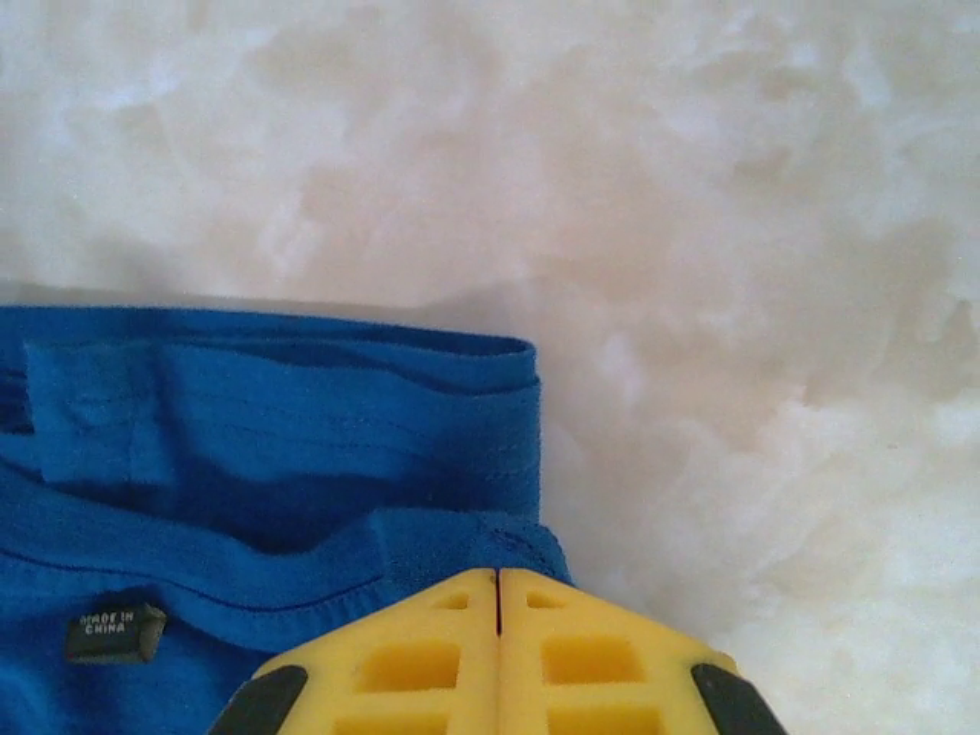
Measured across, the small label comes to 1cm.
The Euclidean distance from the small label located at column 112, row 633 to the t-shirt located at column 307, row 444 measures 6cm.
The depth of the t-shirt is 13cm.
